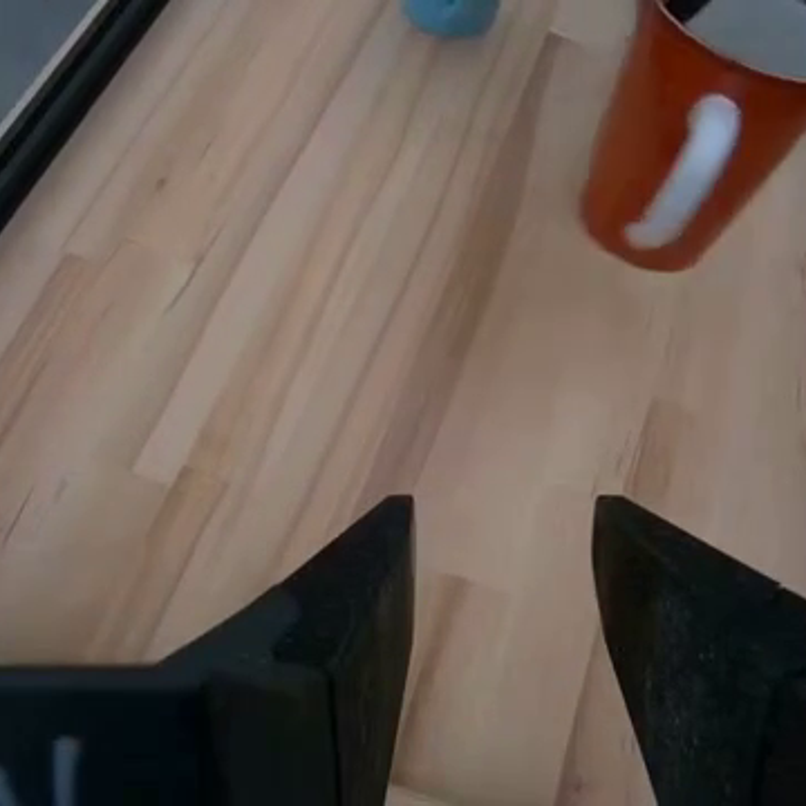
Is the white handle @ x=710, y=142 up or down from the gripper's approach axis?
In the gripper frame, pointing straight at the white handle @ x=710, y=142 requires the gripper to move up.
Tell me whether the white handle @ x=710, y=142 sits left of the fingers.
No.
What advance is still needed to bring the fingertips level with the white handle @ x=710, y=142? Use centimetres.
The fingertips would come level with the white handle @ x=710, y=142 after a forward move of 22.3 cm.
